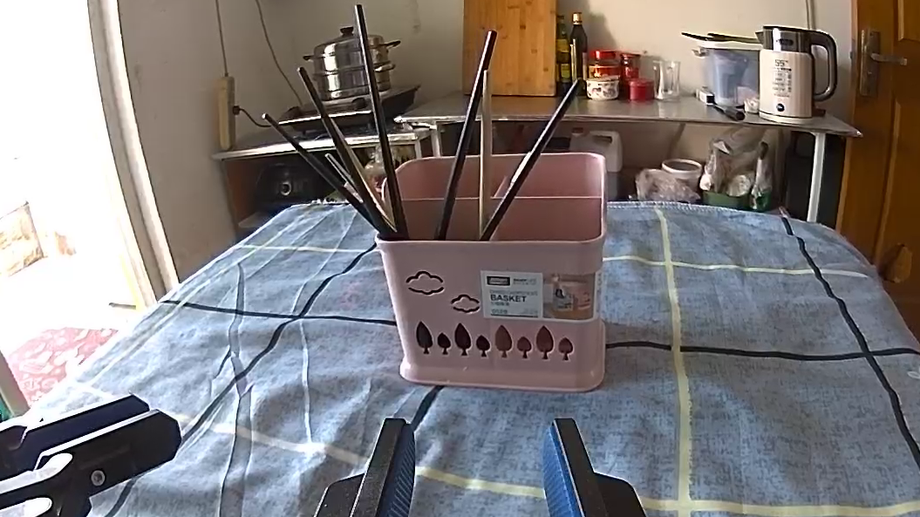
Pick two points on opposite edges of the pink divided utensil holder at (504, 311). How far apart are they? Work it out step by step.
Real span ≈ 13.8 cm
Edges: (385, 272), (600, 272)
Span in pixels = 600 − 385 = 215 px
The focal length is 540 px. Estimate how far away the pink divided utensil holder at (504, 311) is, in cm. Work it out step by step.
Distance from the camera = focal length × real span / span in pixels = 540 × 13.8 / 215 = 34.7 cm
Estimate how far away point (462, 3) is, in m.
1.579
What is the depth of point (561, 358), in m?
0.356
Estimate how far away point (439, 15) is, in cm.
161.6
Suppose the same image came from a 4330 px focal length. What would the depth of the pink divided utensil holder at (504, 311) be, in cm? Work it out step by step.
Distance from the camera = focal length × real span / span in pixels = 4330 × 13.8 / 215 = 277.9 cm
